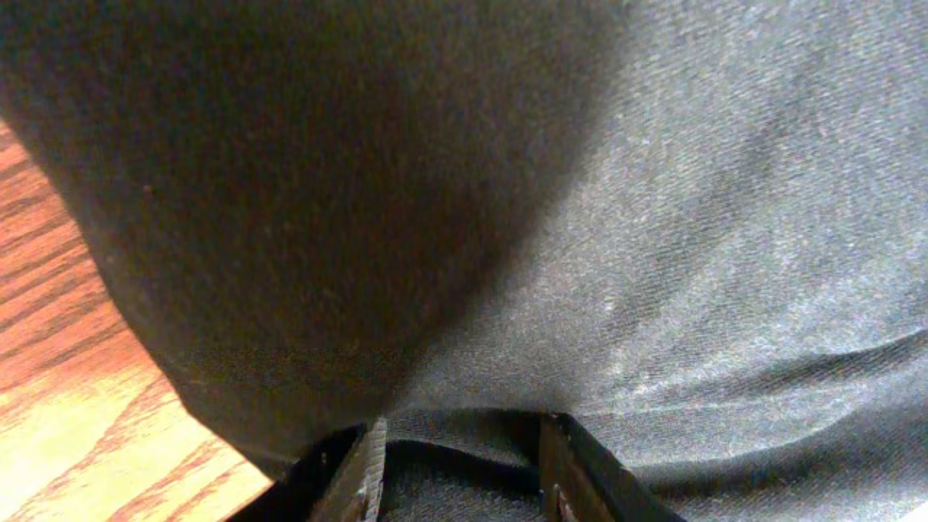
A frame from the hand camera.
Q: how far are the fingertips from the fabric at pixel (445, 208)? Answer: I estimate 1.8 in.
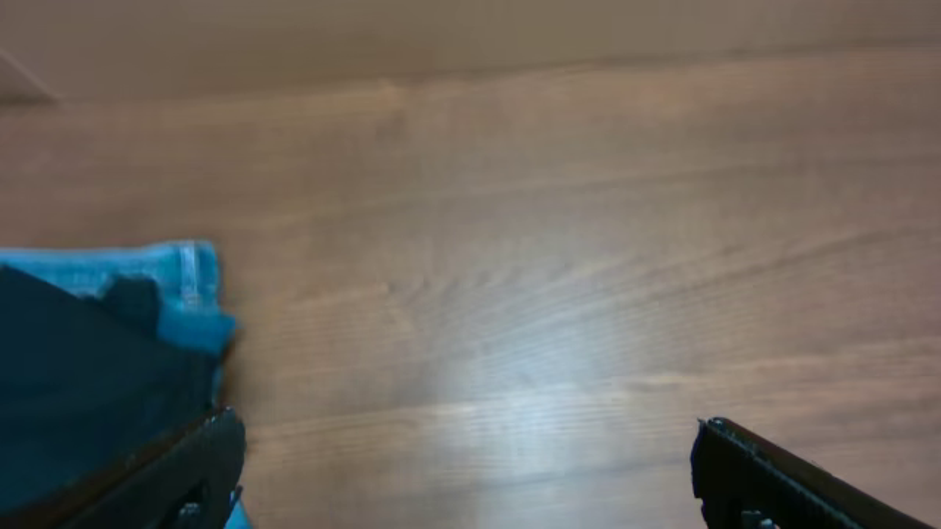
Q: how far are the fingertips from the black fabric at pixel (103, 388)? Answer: I estimate 12.8 in.
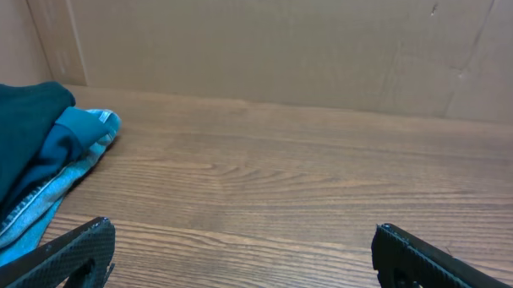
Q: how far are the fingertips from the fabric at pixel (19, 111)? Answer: I estimate 11.8 in.
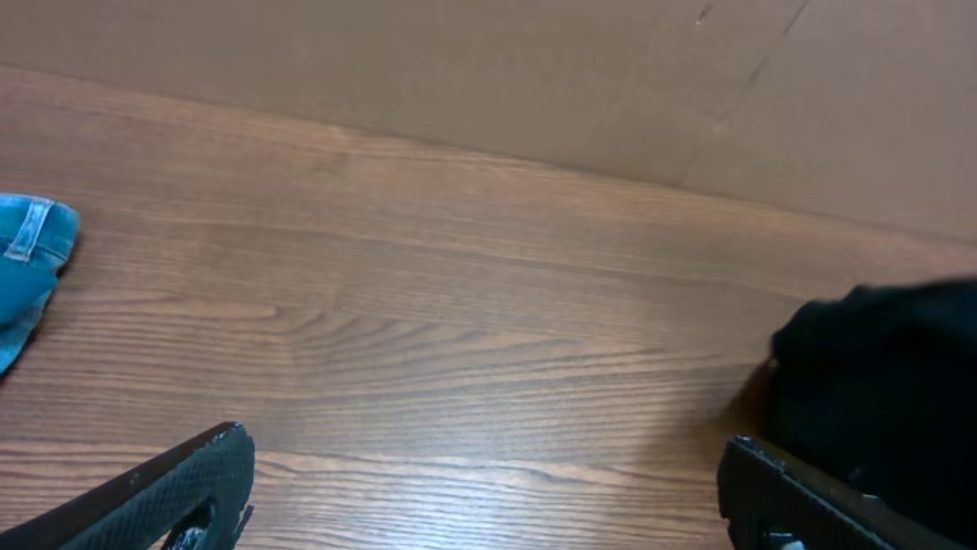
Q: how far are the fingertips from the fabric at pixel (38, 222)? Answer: I estimate 17.0 in.
